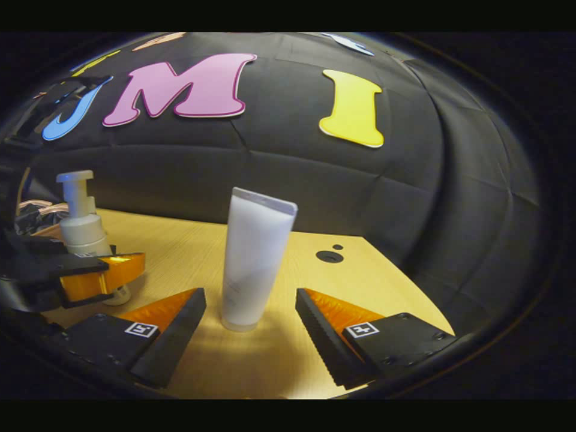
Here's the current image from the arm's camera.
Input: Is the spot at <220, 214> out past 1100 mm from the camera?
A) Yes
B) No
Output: B
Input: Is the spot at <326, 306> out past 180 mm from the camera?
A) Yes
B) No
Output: B
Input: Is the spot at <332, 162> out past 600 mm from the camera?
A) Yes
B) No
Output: B
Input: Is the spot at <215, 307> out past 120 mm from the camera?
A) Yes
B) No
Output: A
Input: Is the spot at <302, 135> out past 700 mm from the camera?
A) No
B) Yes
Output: A
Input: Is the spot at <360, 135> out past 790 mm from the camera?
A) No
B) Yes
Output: A
